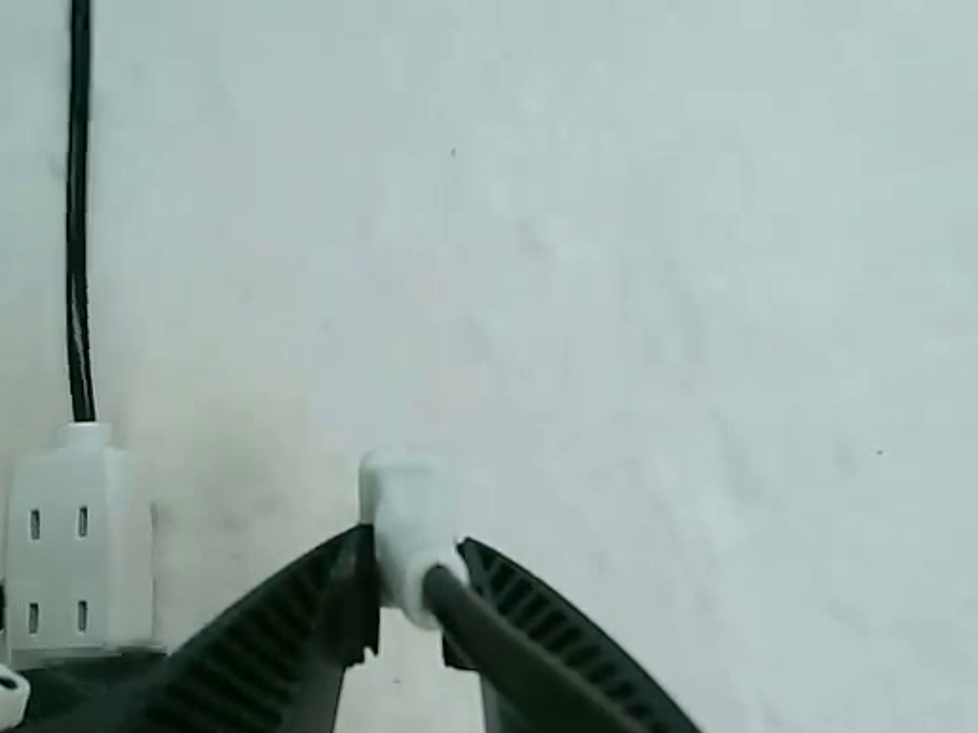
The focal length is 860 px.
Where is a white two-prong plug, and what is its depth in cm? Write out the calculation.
Location: (405, 509)
Opposite edges: (374, 547), (456, 531)
Size in pixels = sqrt((456 - 374)^2 + (547 - 531)^2) = 84 px
Actual size: about 1.3 cm
Depth = focal length * actual size / size in pixels = 860 * 1.3 / 84 = 13.3 cm
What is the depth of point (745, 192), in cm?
21.6
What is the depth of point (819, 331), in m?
0.21
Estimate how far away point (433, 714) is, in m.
0.21
